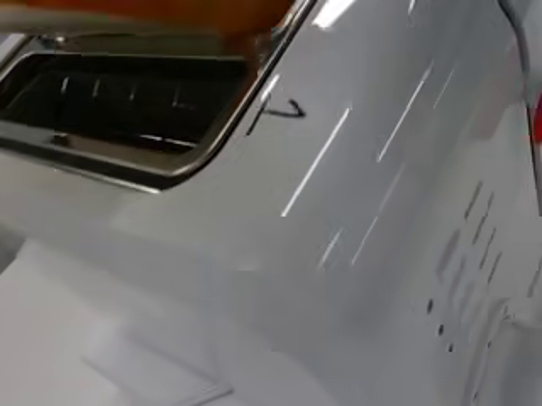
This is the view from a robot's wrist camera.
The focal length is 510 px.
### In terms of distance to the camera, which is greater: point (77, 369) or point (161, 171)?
Point (77, 369)

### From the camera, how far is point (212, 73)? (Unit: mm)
180 mm

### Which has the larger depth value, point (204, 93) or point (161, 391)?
Point (161, 391)

